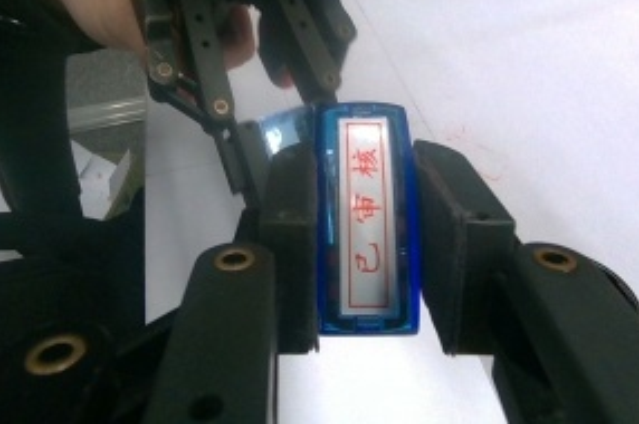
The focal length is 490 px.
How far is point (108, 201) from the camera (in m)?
1.084
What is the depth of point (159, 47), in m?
0.168
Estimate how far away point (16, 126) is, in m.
0.428
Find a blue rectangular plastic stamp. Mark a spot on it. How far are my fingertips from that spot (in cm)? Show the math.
Where the fingertips would meet: at (359, 183), depth ≈ 11.2 cm
Blue rectangular plastic stamp: at (369, 233), depth ≈ 8.9 cm
Forward = object depth − fingertip depth = 8.9 − 11.2 = -2.3 cm
Right of the fingertips ≈ 0.0 cm
Down from the fingertips ≈ 0.8 cm
Total distance = √(forward² + right² + down²) = √((-2.3)² + 0.0² + 0.8²) = 2.4 cm
